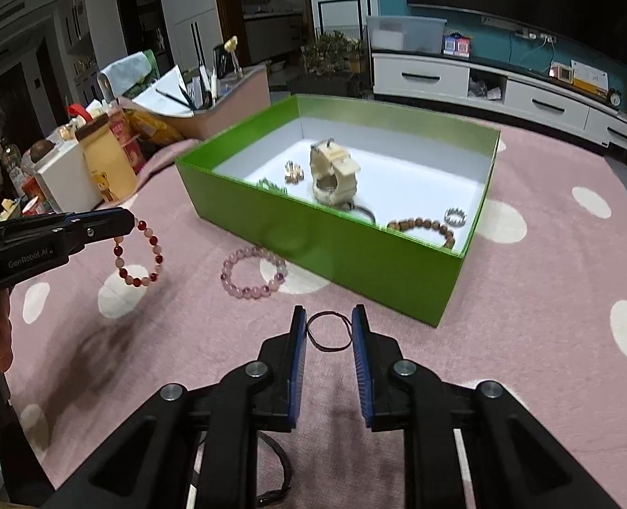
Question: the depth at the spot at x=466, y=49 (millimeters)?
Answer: 1209 mm

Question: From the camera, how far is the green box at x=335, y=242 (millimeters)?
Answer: 185 mm

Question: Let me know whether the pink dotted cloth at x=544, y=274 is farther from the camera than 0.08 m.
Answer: Yep

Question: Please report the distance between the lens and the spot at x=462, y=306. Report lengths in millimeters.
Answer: 192 mm

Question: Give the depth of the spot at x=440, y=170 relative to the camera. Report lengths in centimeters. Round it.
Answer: 31 cm

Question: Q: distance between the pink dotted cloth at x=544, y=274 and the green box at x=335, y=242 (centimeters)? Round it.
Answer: 19 cm

